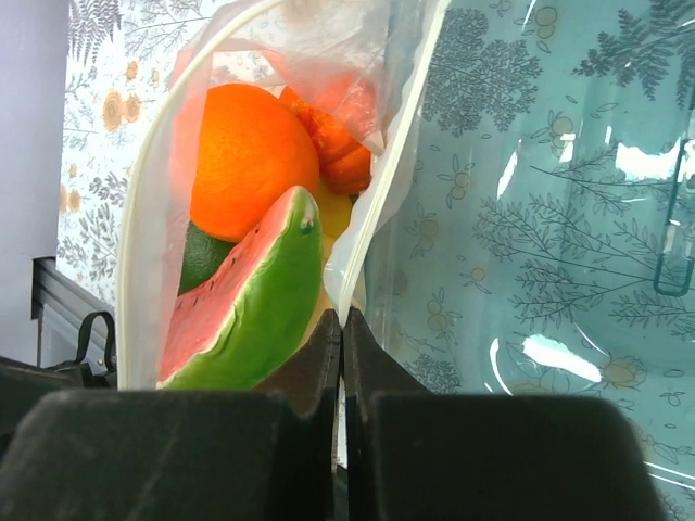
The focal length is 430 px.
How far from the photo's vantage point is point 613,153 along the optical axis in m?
0.216

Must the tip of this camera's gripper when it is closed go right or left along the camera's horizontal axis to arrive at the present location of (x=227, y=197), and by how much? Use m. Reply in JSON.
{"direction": "left", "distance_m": 0.051}

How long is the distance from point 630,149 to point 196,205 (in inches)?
8.41

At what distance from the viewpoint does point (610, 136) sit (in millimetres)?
216

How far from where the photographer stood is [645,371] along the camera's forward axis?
0.708 feet

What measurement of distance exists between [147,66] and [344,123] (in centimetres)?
33.5

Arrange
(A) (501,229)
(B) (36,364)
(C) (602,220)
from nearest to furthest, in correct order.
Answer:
1. (C) (602,220)
2. (A) (501,229)
3. (B) (36,364)

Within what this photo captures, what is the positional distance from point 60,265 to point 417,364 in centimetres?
53.1

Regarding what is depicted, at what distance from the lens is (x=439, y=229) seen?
0.892 feet

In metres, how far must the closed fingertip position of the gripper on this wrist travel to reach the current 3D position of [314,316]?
0.041

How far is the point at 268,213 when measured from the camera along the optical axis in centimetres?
18.3

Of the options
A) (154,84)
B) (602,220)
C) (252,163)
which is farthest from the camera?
(154,84)

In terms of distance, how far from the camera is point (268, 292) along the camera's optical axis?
163 millimetres

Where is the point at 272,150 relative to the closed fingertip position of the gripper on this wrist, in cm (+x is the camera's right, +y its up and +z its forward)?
(-3.2, 7.0, 3.9)

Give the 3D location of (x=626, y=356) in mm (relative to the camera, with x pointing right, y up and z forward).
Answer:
(145, -48, 220)

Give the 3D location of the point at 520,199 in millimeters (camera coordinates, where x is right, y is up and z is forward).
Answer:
(99, 38, 243)

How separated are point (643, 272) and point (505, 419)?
0.743 feet

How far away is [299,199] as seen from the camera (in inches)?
6.71

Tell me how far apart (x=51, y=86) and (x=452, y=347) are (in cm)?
60.2

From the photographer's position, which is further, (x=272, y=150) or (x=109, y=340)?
(x=109, y=340)

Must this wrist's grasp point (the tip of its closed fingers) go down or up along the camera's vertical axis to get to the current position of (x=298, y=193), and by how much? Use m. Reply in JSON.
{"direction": "up", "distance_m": 0.048}

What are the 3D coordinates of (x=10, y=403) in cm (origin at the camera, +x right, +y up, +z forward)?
(-15.1, -6.2, 18.9)

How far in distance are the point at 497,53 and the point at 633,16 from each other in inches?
2.55

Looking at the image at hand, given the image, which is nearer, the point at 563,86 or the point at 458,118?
the point at 563,86

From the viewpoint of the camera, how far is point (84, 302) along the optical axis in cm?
54.9

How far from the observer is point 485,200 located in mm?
254

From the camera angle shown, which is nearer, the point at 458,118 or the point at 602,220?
the point at 602,220
